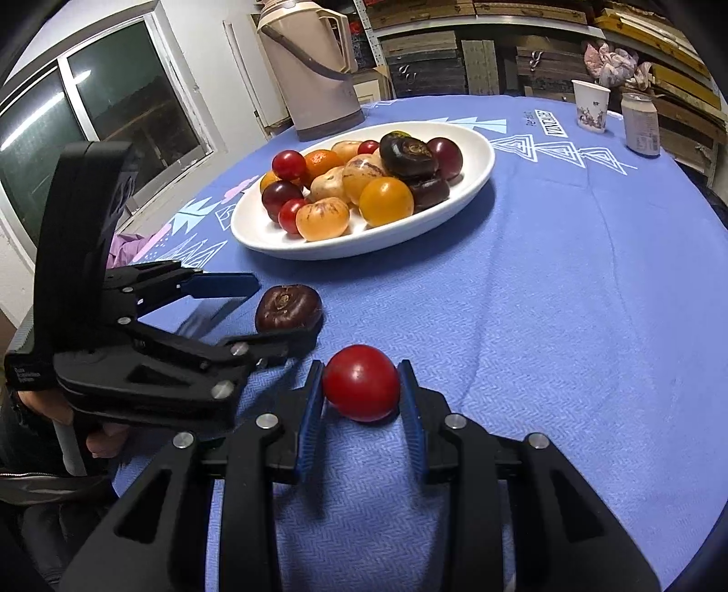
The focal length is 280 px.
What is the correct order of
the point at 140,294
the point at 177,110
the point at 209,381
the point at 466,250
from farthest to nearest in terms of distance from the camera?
the point at 177,110
the point at 466,250
the point at 140,294
the point at 209,381

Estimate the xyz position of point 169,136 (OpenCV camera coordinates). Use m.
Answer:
(-1.020, -0.880, 1.054)

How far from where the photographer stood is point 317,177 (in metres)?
0.237

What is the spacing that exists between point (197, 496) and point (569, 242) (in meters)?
0.234

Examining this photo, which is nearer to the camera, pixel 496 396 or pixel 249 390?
pixel 496 396

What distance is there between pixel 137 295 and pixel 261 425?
11.9 centimetres

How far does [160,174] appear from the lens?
106.4 centimetres

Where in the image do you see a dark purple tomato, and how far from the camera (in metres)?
[288, 306], 0.155 metres

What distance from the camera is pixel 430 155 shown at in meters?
0.184

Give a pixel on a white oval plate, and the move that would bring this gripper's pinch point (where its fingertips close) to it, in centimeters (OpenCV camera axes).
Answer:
(477,182), offset (7.7, -11.4, 3.2)

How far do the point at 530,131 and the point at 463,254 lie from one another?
1.012 feet

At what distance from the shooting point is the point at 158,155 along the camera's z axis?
104.4cm

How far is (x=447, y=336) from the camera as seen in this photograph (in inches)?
5.47

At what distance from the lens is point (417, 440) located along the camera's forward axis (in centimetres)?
7.7

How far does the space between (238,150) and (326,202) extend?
4.983 ft

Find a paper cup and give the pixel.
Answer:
[591, 105]

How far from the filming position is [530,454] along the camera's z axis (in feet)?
0.192

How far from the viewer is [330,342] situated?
0.158 meters

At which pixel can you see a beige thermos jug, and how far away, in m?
(314, 63), 0.377 m

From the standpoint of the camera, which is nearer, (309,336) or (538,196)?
(309,336)

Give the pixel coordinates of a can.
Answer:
(641, 124)

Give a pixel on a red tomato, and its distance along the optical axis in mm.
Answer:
(362, 388), 102 mm

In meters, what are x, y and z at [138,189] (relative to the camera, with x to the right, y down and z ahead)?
(-1.118, -0.557, 1.001)
